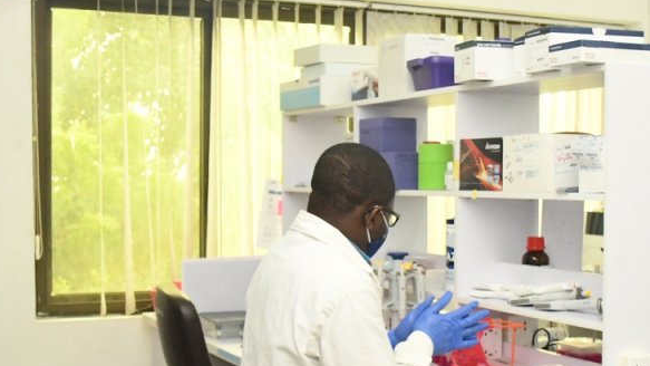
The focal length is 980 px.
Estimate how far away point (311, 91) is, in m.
3.779
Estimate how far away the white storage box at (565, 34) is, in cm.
258.8
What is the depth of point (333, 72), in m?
3.805
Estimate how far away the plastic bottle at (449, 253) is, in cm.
309.6
